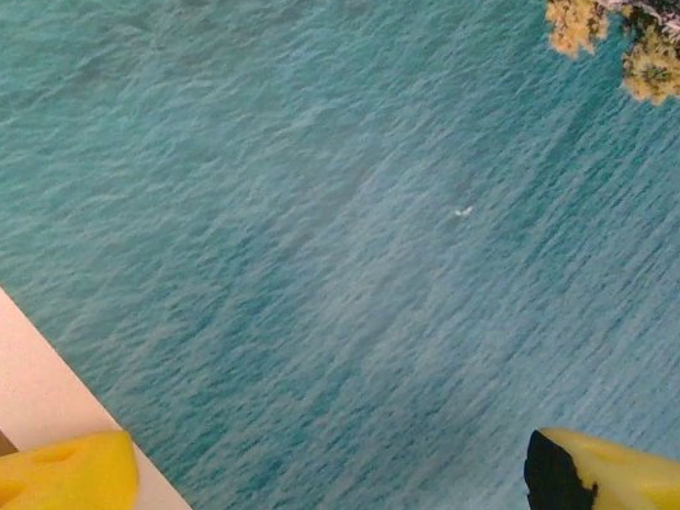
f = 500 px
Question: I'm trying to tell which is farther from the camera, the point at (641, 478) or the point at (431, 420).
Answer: The point at (431, 420).

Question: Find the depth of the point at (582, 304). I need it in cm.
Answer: 11.9 centimeters.

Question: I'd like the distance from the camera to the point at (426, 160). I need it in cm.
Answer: 11.1 centimeters.

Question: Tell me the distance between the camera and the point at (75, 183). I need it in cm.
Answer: 9.3 centimeters.

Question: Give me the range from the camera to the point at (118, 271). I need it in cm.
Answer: 9.4 centimeters.

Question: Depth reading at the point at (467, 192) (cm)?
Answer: 11.3 centimeters.

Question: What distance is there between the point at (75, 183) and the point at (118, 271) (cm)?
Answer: 1.8 centimeters.

